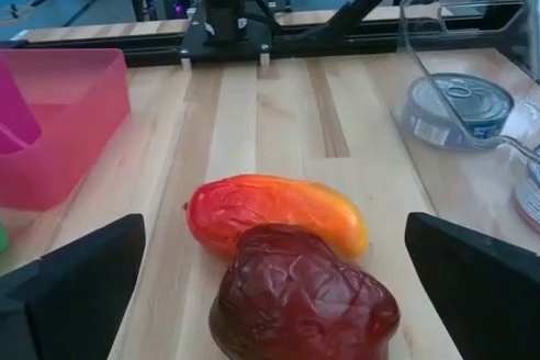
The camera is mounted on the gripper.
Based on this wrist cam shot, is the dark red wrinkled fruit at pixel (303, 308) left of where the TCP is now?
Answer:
No
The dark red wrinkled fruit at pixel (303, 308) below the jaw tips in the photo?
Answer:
Yes
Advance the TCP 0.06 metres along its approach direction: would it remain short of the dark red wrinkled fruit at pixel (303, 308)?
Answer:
No
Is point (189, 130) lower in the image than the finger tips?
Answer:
No
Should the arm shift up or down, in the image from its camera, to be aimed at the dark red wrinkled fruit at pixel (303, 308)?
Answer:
Down
